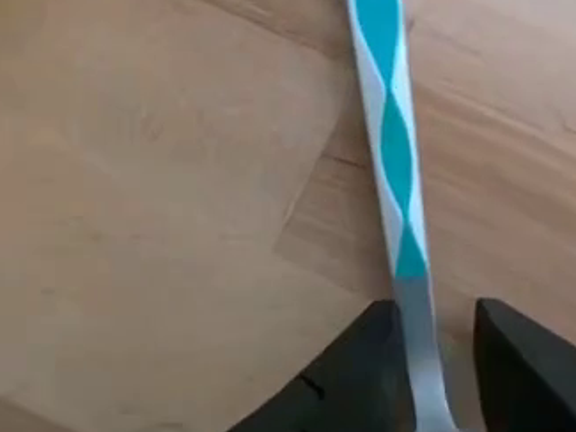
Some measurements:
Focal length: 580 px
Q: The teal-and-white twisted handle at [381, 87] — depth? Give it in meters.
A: 0.113 m
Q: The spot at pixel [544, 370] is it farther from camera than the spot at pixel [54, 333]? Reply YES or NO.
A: NO
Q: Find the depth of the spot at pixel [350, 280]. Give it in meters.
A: 0.113 m
